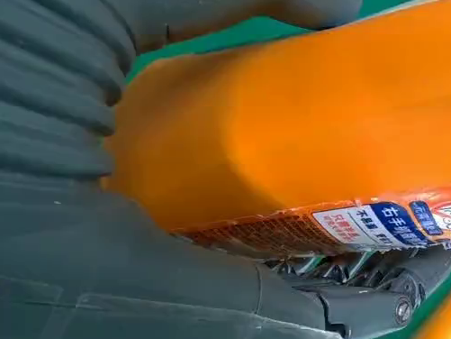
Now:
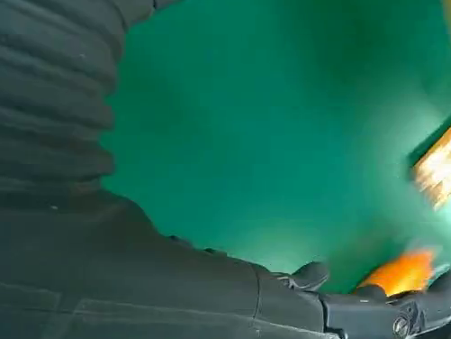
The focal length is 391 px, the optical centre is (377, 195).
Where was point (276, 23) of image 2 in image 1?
out of view
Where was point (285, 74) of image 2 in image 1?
[379, 6]
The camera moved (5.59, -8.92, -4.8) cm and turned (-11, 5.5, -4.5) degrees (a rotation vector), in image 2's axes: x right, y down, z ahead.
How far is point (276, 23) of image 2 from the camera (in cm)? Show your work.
In image 1: out of view, so can't triangulate
Depth by eye ≈ 25.6 cm
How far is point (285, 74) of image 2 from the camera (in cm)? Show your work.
In image 1: (379, 6)
Lens distortion: small
Without the rotation = (379, 6) rotated by (11, -5.5, 4.5) degrees = (359, -99)
Parallax in y = -99 − 74 = -173 px
Pixels from centre = -99 − 195 = -294 px
Depth = (focal length × move down − pixels from centre × move ahead) / parallax = (391 × (-8.92) − (-294) × (-4.8)) / (-173) = (-3487.72 − 1411.2) / (-173) = -4898.92 / (-173) = 28.3 cm
